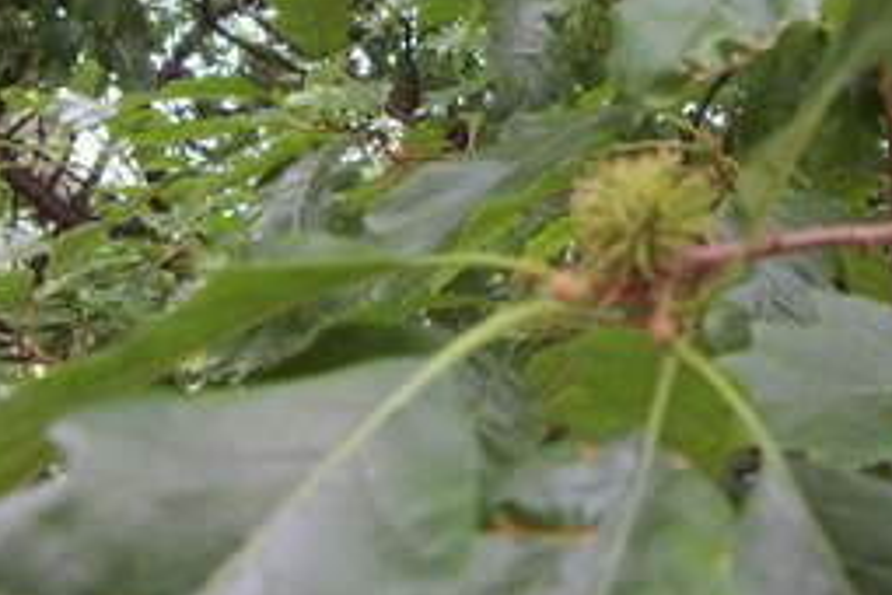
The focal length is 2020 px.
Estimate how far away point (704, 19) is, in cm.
38.0
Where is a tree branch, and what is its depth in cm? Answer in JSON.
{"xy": [855, 239], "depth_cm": 33.9}
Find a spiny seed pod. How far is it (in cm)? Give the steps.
Position in the image: (641, 215)
Opposite edges: (578, 243), (711, 183)
Span in pixels = sqrt((711 - 578)**2 + (243 - 183)**2) = 146 px
Physical span ~ 2.6 cm
Depth = focal length * physical span / span in pixels = 2020 * 2.6 / 146 = 36.0 cm
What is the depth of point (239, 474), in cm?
30.0
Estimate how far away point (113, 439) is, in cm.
29.9
